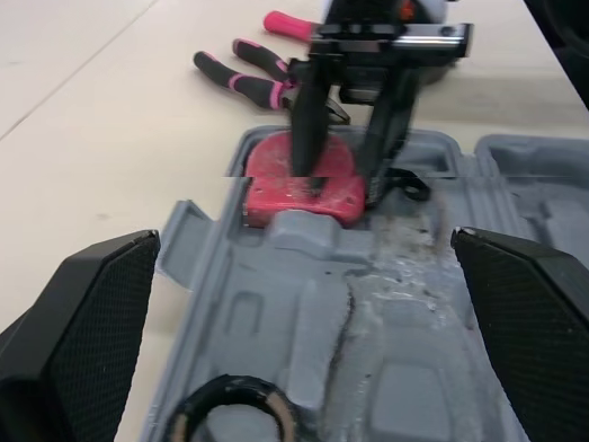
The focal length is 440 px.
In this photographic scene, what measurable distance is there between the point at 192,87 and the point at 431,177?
0.22 metres

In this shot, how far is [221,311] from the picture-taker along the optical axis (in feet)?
0.63

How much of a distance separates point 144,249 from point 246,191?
0.460 feet

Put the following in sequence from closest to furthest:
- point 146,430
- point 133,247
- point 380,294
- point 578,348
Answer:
1. point 578,348
2. point 133,247
3. point 146,430
4. point 380,294

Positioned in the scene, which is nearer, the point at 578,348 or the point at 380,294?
the point at 578,348

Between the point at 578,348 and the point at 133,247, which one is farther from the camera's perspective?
the point at 133,247

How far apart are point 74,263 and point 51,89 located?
363 mm

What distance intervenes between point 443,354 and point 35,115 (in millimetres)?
342

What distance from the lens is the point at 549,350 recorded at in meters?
0.07

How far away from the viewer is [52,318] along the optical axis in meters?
0.06

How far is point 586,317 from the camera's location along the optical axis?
0.06 m

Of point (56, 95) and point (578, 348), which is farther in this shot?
point (56, 95)

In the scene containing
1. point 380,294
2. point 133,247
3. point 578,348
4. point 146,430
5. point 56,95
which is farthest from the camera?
point 56,95

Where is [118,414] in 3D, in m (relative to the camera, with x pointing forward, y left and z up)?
(0.076, 0.031, -0.034)

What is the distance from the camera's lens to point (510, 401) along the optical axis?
0.08 meters

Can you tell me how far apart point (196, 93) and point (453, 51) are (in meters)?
0.22

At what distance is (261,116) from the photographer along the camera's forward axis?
1.053 ft

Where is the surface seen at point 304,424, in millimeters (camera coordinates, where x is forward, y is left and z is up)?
(152, -3, -70)

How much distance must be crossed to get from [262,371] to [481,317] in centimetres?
10.2

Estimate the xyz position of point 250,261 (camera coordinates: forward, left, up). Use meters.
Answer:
(0.214, 0.022, -0.019)

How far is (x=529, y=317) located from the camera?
74 mm

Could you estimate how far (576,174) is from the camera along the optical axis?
0.773 ft

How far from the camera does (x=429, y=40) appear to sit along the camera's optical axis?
0.19m
